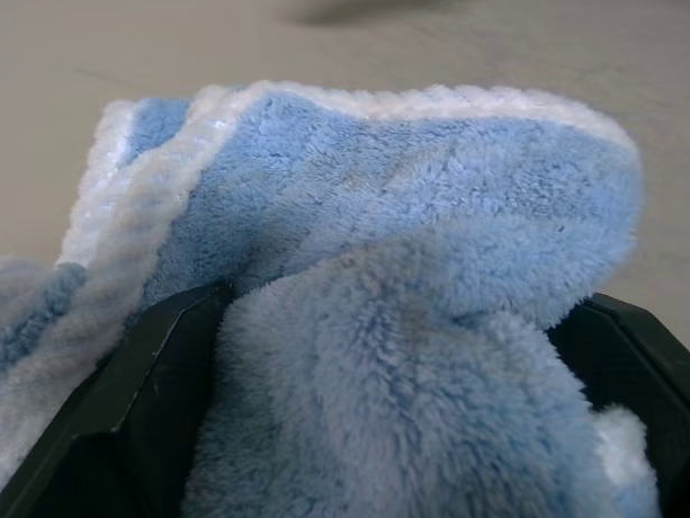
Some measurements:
measured depth of the spot at 319,340 - 0.07 m.
range to the towel seen at 408,214 - 0.09 m.
the spot at 563,149 vs the spot at 655,395 nearer camera - The spot at 655,395.
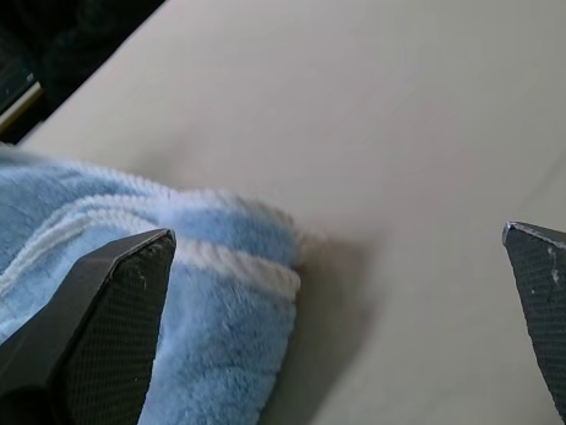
measured depth of the spot at 1,157 - 0.25 m.
range to the spot at 196,161 - 0.29 m.
the spot at 195,417 vs the spot at 549,267 nearer camera - The spot at 549,267.
